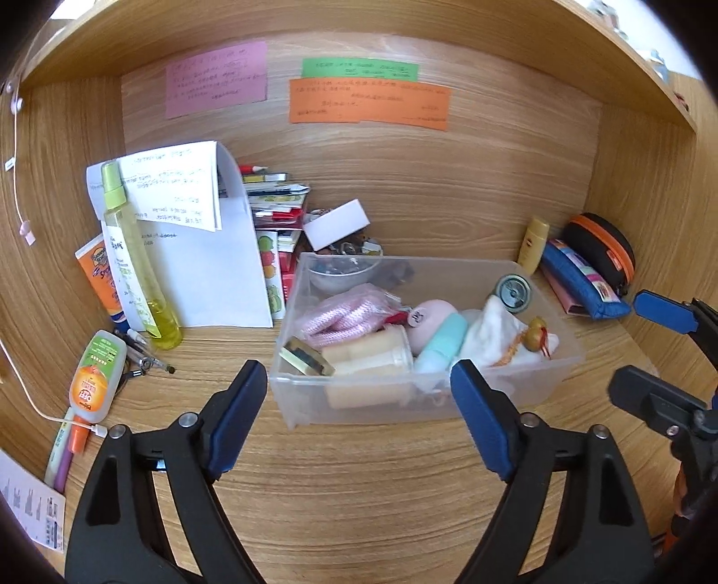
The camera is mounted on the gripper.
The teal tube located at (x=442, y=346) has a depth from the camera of 204 mm.
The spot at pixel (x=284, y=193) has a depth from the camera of 268 mm.
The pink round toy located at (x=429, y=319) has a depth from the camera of 239 mm.
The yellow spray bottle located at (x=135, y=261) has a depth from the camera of 204 mm.
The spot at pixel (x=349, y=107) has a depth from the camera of 289 mm.
